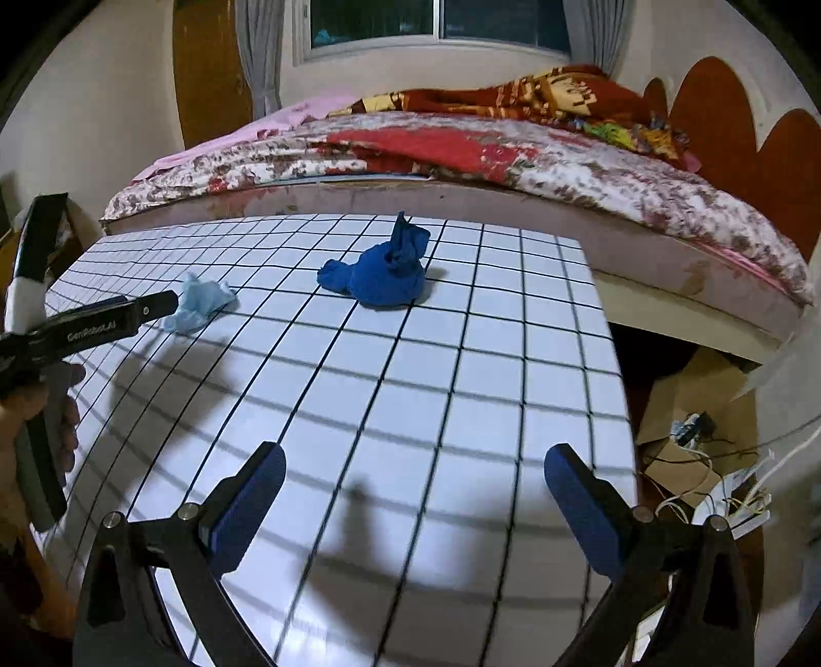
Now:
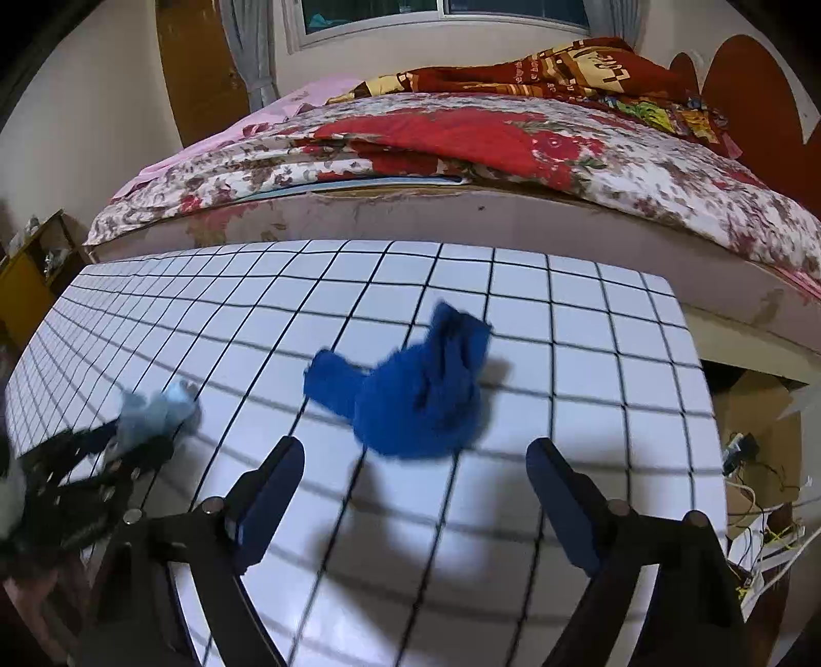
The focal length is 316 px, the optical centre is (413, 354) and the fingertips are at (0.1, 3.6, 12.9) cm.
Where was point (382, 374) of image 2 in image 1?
[368, 254]
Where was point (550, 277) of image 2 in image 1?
[482, 235]
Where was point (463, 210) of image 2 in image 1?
[429, 197]
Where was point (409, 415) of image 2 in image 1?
[383, 268]
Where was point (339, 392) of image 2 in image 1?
[340, 277]
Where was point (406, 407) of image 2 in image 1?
[381, 265]
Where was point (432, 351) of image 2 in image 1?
[395, 236]
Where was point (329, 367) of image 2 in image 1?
[334, 265]
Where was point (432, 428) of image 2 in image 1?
[394, 272]
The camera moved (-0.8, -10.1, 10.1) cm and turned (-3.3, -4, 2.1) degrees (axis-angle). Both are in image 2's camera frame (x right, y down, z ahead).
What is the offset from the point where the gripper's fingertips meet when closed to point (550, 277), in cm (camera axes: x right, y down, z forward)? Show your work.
Match in image 1: (482, 235)
Lens distortion: too large to triangulate
Depth by eye ≈ 22.4 cm
Right of the camera ≈ 10.6 cm
Down from the camera ≈ -6.0 cm
From the fingertips = (right, down, depth) − fingertips = (10.6, -6.0, 22.4) − (0.1, 3.6, 12.9) = (10.5, -9.6, 9.5) cm
Is that point where the fingertips would close? no
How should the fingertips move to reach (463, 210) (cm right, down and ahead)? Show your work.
Match in image 1: (429, 197)
Lens distortion: too large to triangulate
Depth by eye ≈ 28.9 cm
Right of the camera ≈ 4.9 cm
Down from the camera ≈ -14.4 cm
From the fingertips = (right, down, depth) − fingertips = (4.9, -14.4, 28.9) − (0.1, 3.6, 12.9) = (4.8, -18.0, 16.0) cm
Is that point where the fingertips would close? no
